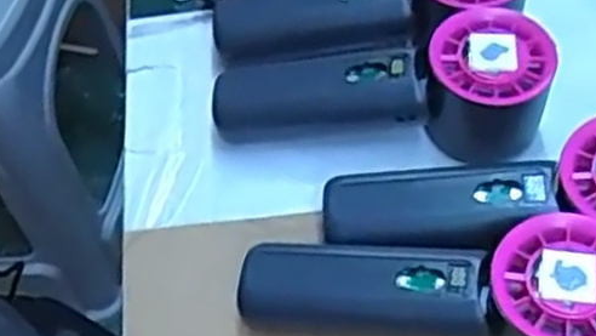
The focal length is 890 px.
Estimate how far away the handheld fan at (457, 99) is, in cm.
42.7
